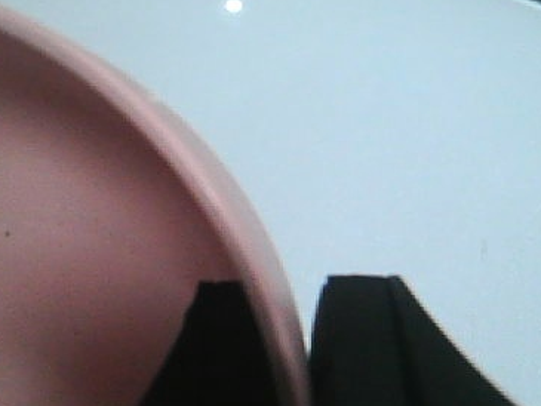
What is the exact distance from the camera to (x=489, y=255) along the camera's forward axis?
452mm

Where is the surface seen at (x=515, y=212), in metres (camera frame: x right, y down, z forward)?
(0.159, 0.006, 0.477)

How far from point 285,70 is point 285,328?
0.476 metres

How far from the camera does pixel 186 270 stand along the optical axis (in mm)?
142

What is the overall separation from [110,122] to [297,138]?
0.383m

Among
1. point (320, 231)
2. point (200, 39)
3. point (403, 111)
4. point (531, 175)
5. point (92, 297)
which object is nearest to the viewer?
point (92, 297)

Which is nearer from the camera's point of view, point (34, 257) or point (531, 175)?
point (34, 257)

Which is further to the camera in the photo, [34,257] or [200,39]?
[200,39]

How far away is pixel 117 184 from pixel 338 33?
0.485 metres

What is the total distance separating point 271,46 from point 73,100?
46.2cm

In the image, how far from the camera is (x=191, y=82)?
54.2 centimetres

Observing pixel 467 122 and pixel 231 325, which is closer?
pixel 231 325

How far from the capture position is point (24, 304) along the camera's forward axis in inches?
6.20

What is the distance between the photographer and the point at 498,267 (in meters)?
0.446

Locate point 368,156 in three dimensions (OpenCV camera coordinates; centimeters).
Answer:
(6.8, -3.2, 50.2)

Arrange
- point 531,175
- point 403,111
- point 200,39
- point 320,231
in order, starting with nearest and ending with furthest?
1. point 320,231
2. point 531,175
3. point 403,111
4. point 200,39

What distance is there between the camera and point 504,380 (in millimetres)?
396

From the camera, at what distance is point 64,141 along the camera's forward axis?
14.0 centimetres

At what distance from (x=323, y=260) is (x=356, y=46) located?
221mm

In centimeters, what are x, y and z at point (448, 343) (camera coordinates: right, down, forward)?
(2.4, 1.8, 9.9)

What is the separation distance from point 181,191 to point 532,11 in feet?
1.943

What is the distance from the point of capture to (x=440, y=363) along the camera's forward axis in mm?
94

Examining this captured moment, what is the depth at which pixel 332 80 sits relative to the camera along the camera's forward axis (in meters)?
0.555
